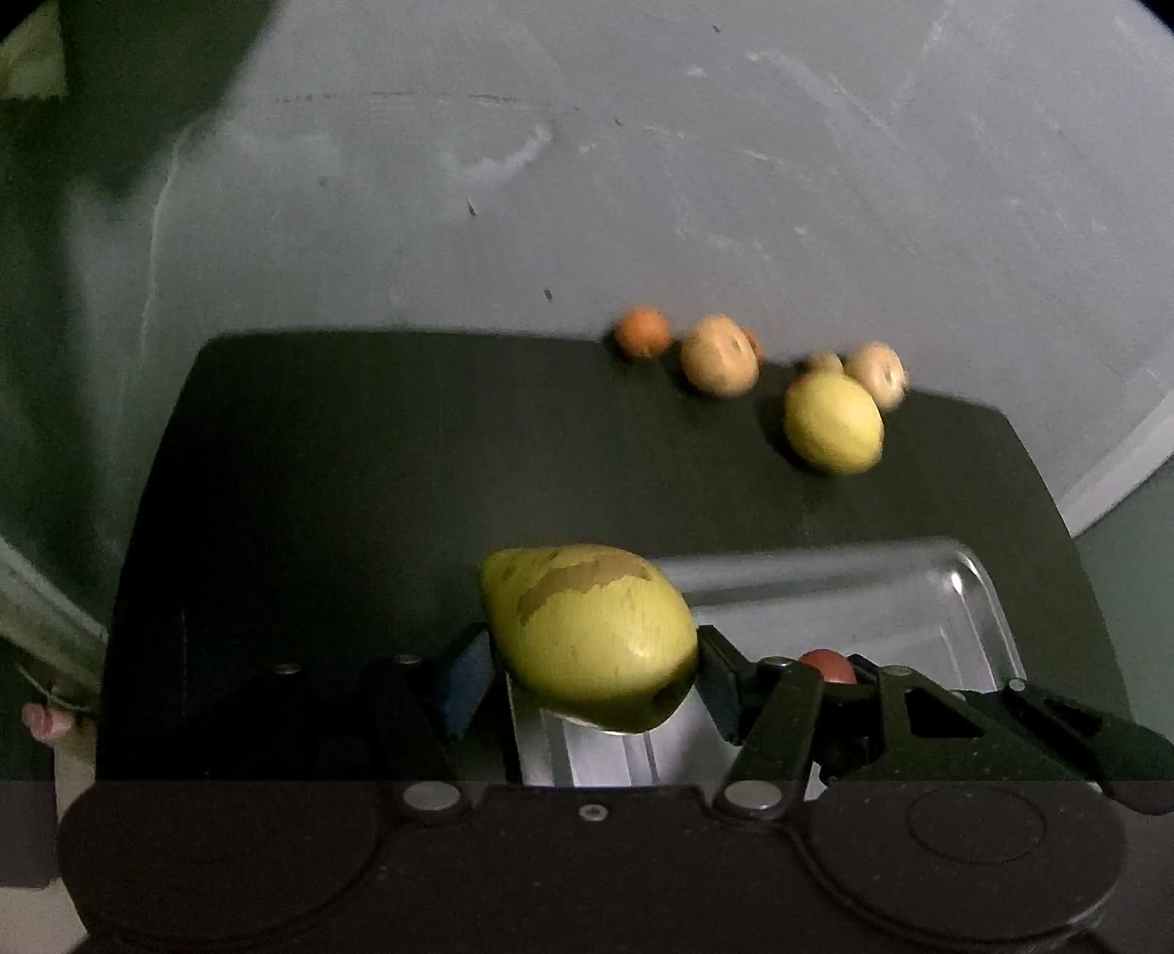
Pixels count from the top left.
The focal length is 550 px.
How much distance separates the camera from the yellow-green mango @ (587, 635)?
5.0 in.
Grasp planning: width of the yellow-green mango @ (587, 635)?
About 2.1 in across.
Could you estimate how far the metal tray @ (976, 587) is from the camera?
Roughly 11.5 in from the viewpoint.
